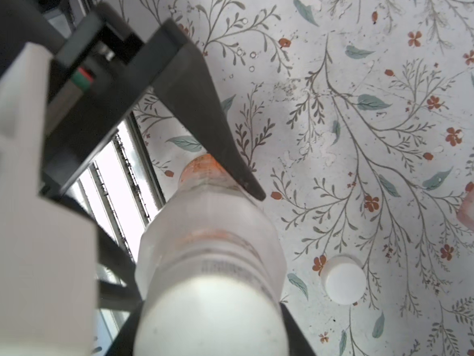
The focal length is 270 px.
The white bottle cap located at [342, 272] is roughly 4.7cm across.
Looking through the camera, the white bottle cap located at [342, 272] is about 26.1cm away.
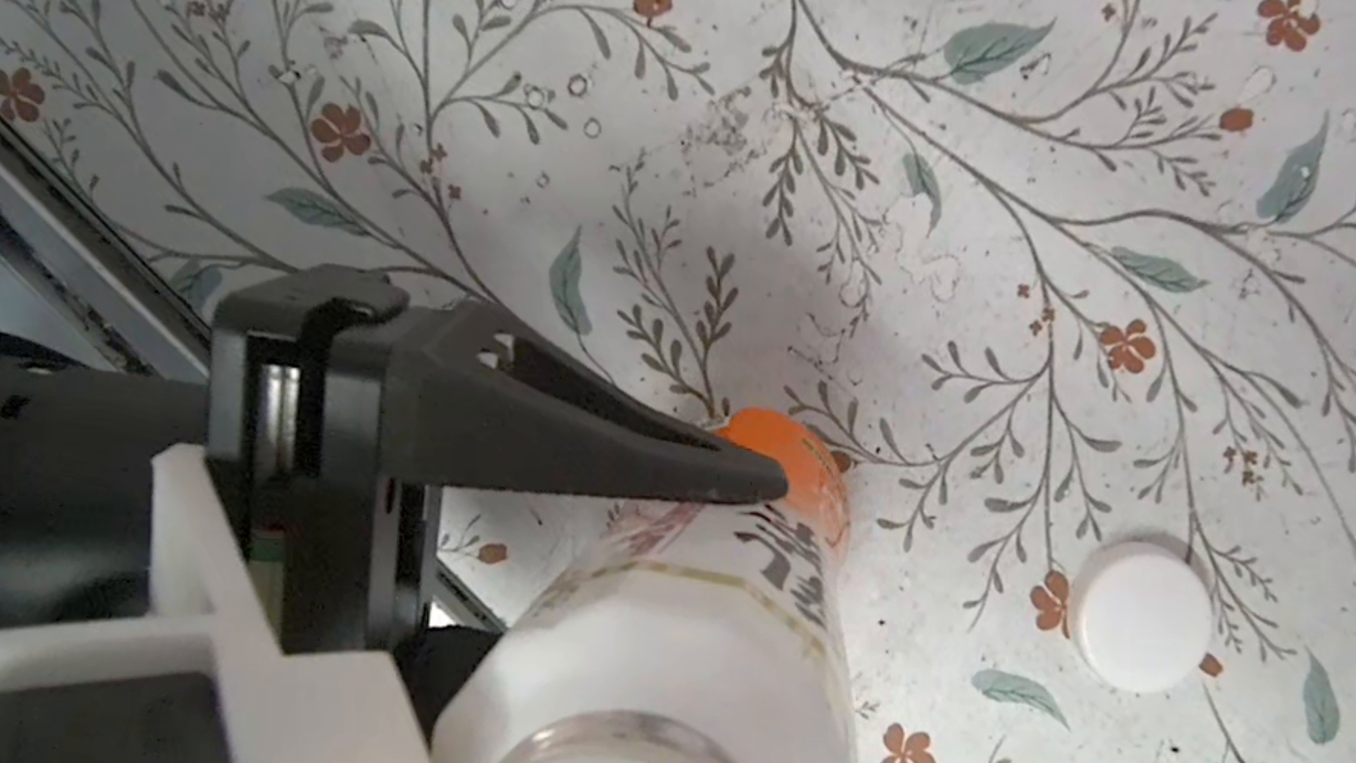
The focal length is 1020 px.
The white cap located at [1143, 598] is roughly 4.0cm across.
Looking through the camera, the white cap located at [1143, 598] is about 29.3cm away.
